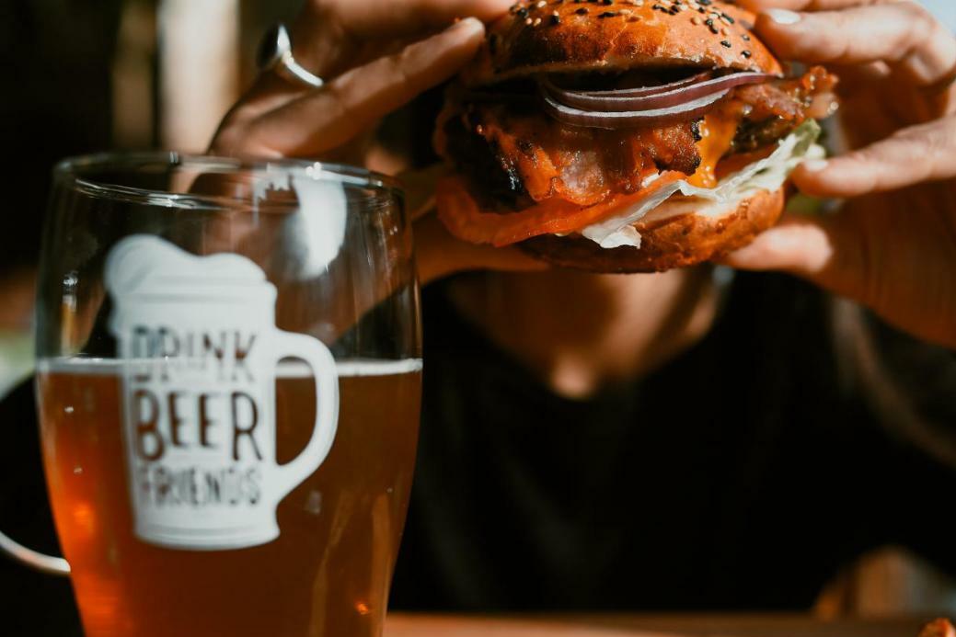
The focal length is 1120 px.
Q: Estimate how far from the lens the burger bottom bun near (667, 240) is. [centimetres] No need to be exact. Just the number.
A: 35
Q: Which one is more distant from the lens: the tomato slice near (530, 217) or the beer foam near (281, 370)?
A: tomato slice
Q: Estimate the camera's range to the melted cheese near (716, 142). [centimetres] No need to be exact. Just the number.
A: 37
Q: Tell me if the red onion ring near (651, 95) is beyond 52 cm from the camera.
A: no
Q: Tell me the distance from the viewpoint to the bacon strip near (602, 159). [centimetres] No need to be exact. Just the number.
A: 35
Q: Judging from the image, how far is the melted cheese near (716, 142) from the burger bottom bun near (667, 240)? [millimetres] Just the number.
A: 41
